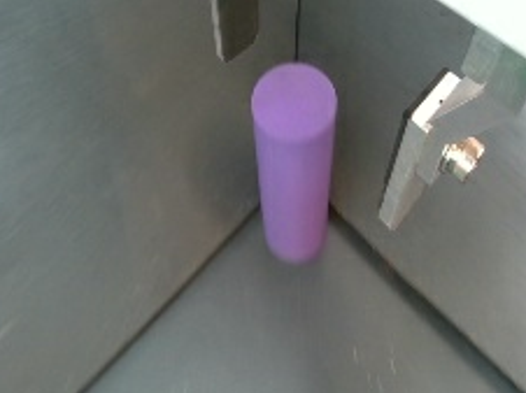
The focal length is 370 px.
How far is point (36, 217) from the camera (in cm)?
21.6
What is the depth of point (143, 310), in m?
0.25
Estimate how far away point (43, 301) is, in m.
0.22
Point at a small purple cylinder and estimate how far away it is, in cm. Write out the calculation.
Location: (294, 105)
Endpoints: (259, 162), (331, 162)
Apparent size = 331 - 259 = 72 px
True size ≈ 4.4 cm
Distance from the camera = focal length * true size / apparent size = 370 * 4.4 / 72 = 22.6 cm
